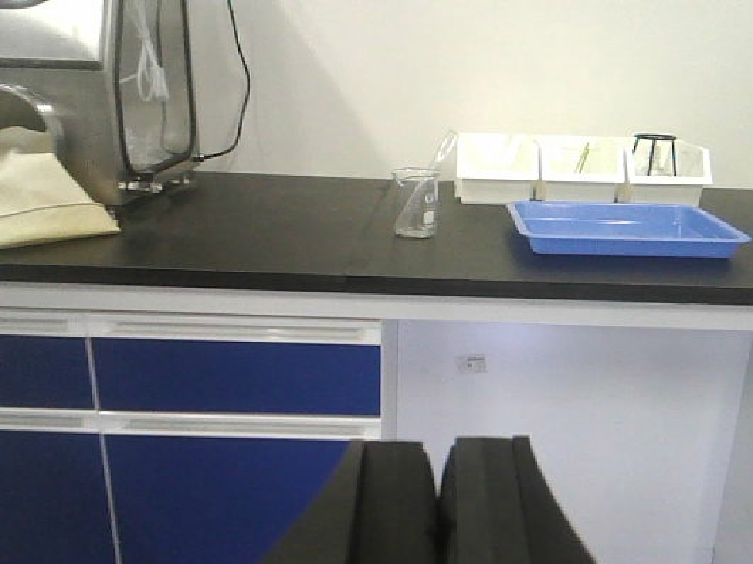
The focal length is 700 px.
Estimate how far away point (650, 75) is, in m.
1.499
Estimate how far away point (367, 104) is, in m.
1.536
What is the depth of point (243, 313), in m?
0.924
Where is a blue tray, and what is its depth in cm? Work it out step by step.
Pixel: (582, 237)
Endpoints: (516, 226), (741, 232)
Size in pixels = √((741 - 516)² + (232 - 226)²) = 225 px
Real size ≈ 32.5 cm
Distance = focal length × real size / size in pixels = 700 × 32.5 / 225 = 101.1 cm
